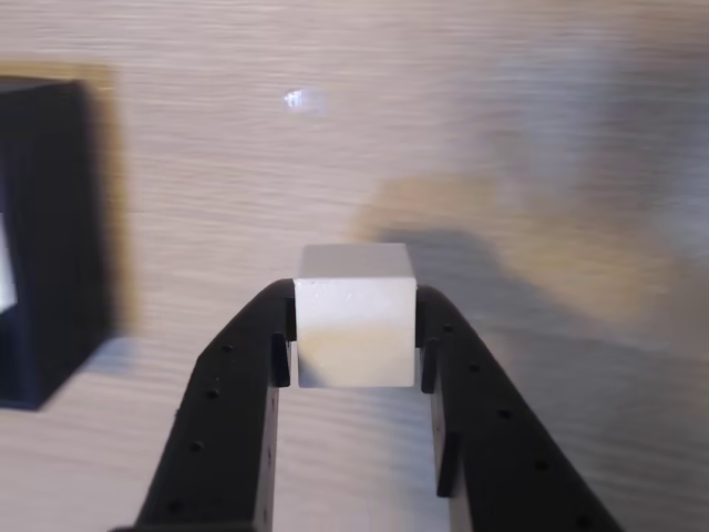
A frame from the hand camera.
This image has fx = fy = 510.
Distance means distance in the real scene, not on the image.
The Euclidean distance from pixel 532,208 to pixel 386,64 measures 7 centimetres.
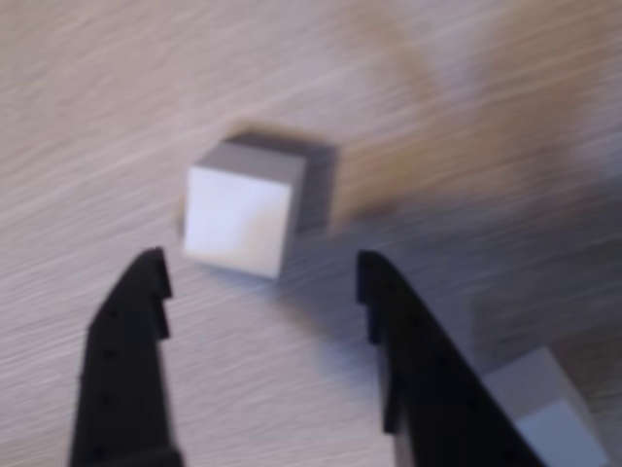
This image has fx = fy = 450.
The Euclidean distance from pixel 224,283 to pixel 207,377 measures 4 centimetres.
